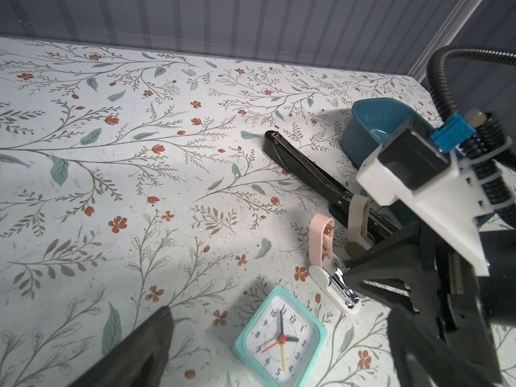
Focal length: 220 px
Query: Leaving out the nearer of the mint alarm clock located at 281,337 and the long black stapler located at 304,168 to the camera, is the long black stapler located at 304,168 the one left?
Result: yes
Query: Suppose the beige stapler located at 359,215 is dragged straight away from the mint alarm clock located at 281,337. Which way does it move in the camera's view, right or left?
Result: right
Query: In a horizontally flipped, selfie-style version of this photo, is the beige stapler located at 359,215 on the right or left?
Result: left
Query: In a depth map coloured red for near and blue for far, would the long black stapler located at 304,168 be bluer than the mint alarm clock located at 281,337?
Result: yes
